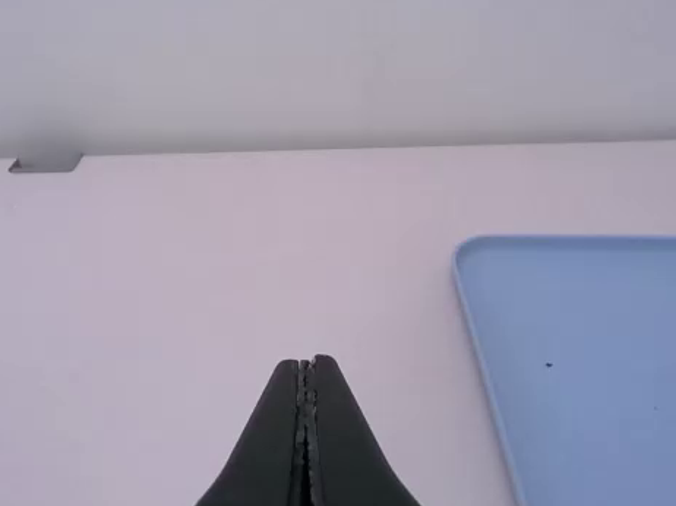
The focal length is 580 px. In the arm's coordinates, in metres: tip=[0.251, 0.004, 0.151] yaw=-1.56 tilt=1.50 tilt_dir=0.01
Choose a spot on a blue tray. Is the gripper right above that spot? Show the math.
Blue tray: at (622, 348)
Spot straight below the gripper: below the picture
Error right in the picture: about 0.191 m
Error up in the picture: about 0.187 m
Picture right, in the arm's axes = (cos(yaw), sin(yaw)) = (cos(-1.56), sin(-1.56)) = (0.011, -1.000)
Picture up, in the arm's axes = (-sin(yaw), cos(yaw)) = (1.000, 0.011)
Move = error right * picture right + error up * picture up = 0.191 * (0.011, -1.000) + 0.187 * (1.000, 0.011) = (0.189, -0.189) m
Target = tip + move = (0.251, 0.004) + (0.189, -0.189) = (0.440, -0.185) m
Distance to move = sqrt(0.189^2 + (-0.189)^2) = 0.267 m
Lined up (within 0.02 m)? 0.267 >= 0.02, so no
